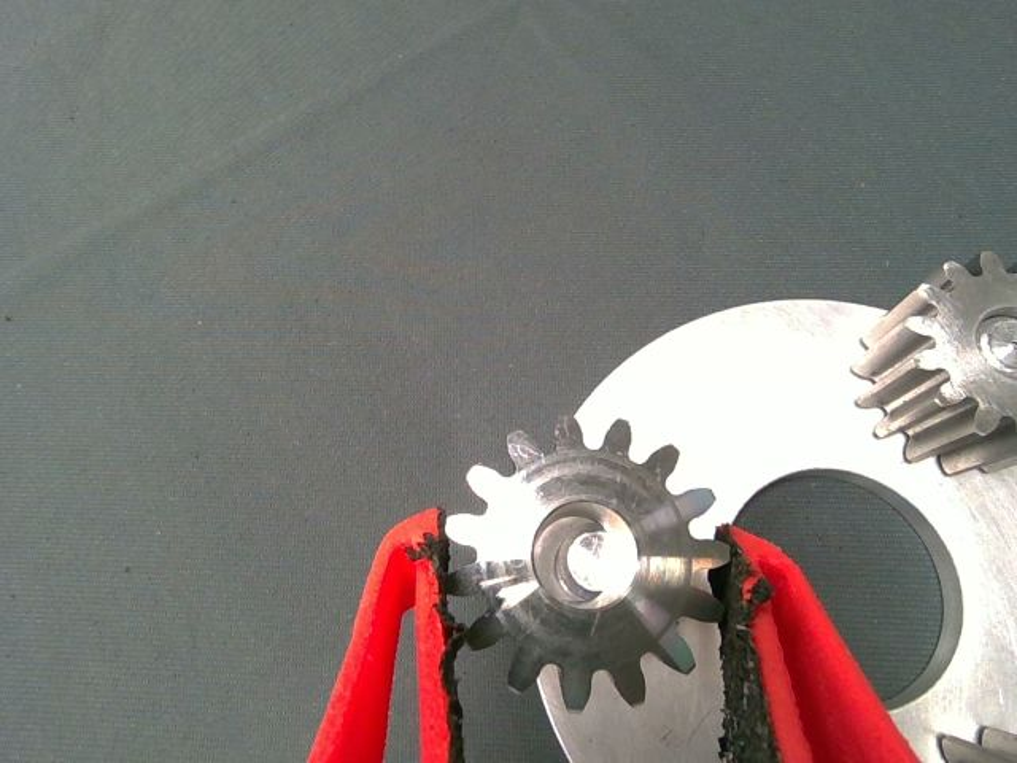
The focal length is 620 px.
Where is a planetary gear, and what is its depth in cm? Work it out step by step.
Location: (588, 571)
Edge pixels: (464, 566), (726, 559)
Size in pixels = sqrt((726 - 464)^2 + (566 - 559)^2) = 262 px
Physical size: about 3.8 cm
Distance = focal length * physical size / size in pixels = 620 * 3.8 / 262 = 9.0 cm
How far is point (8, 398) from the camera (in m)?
0.163
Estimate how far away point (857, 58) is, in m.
0.183
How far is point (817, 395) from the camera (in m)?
0.141
